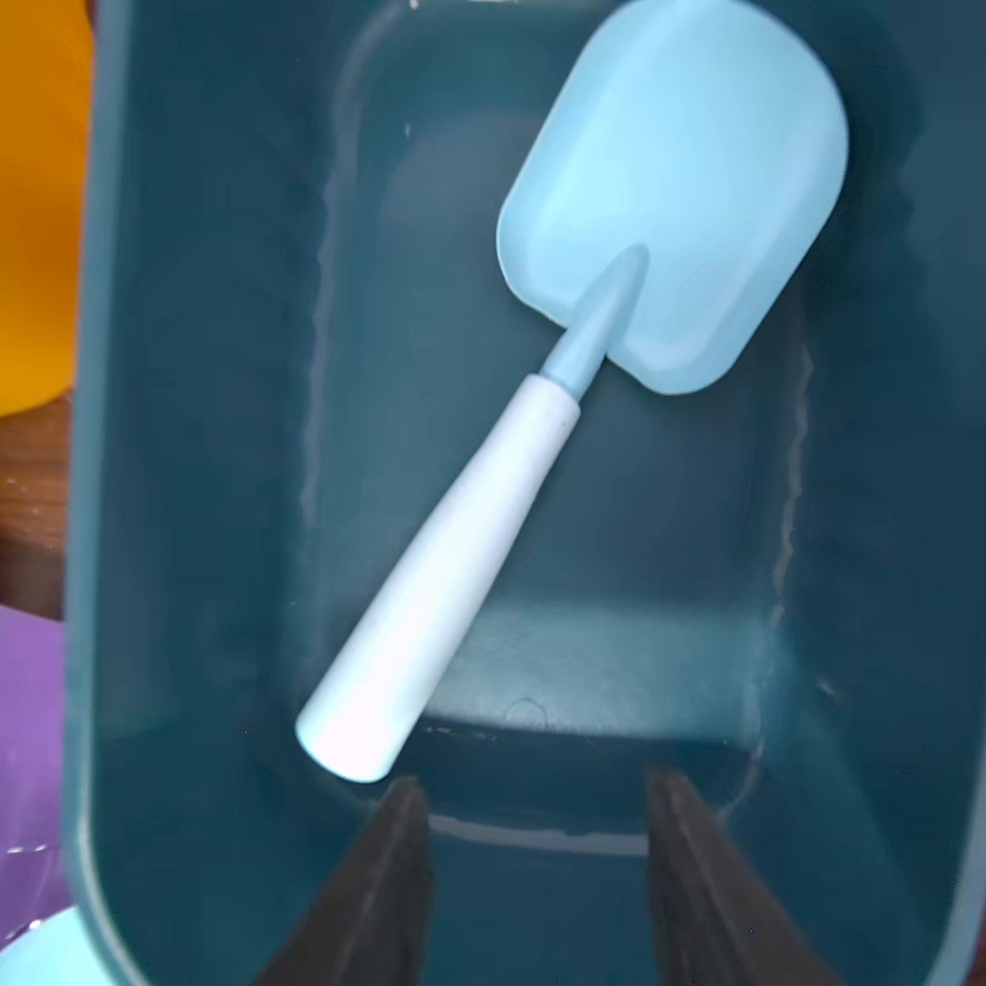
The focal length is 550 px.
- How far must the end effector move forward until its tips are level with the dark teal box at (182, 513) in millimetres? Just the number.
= 47
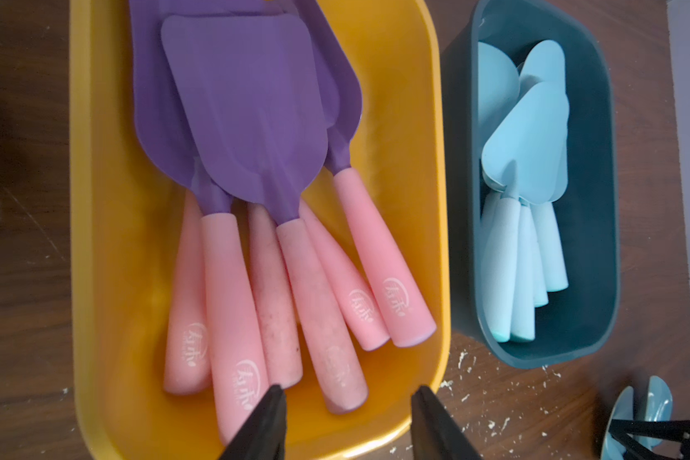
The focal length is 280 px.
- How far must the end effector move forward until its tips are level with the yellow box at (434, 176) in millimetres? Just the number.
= 97
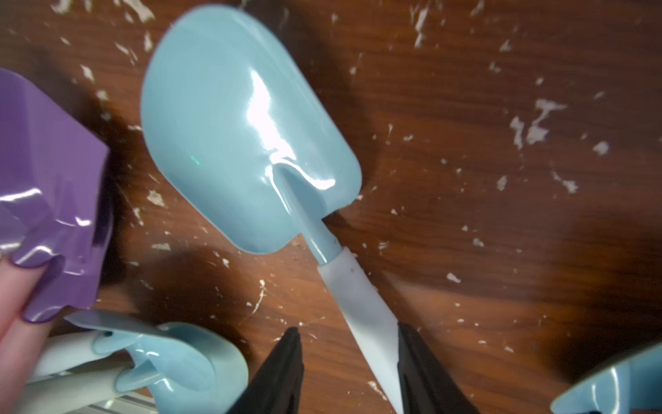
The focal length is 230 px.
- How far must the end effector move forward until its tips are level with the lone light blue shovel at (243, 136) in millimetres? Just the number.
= 45
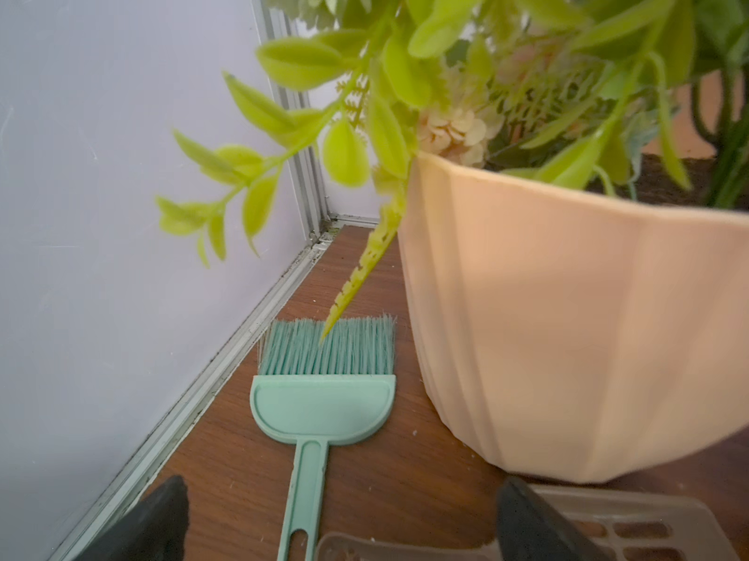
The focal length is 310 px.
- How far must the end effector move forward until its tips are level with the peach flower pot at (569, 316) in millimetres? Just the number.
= 25
